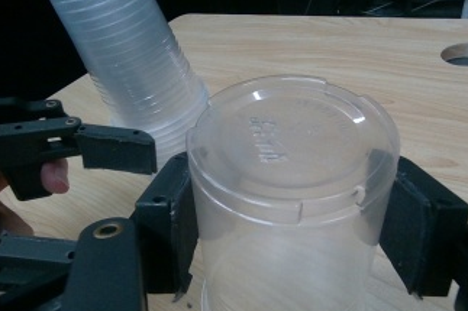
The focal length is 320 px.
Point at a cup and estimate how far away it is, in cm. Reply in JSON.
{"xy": [294, 143], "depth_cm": 8.2}
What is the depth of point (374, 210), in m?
0.08
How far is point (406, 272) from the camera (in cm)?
8.3
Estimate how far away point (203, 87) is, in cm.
22.3
